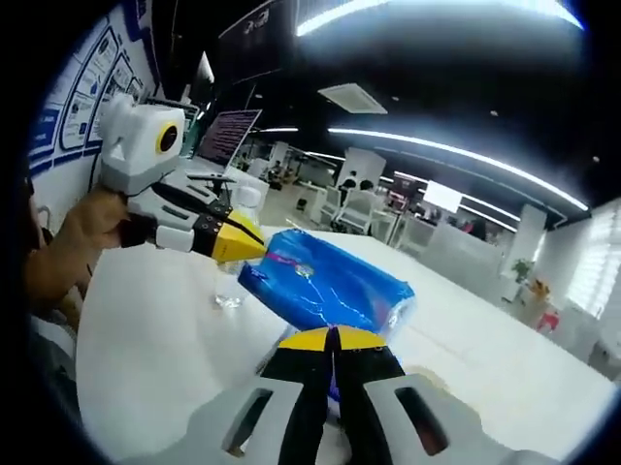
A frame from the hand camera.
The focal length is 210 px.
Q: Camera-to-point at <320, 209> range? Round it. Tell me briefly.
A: It's roughly 3.8 meters from the lens.
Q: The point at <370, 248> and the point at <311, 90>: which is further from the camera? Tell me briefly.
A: The point at <311, 90> is deeper.
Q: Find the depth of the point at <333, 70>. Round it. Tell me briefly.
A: Approximately 2.3 meters.
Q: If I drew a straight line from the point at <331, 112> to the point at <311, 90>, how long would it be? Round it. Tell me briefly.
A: Around 0.8 meters, point to point.
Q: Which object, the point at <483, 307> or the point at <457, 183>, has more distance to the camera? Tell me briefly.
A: The point at <457, 183> is further.
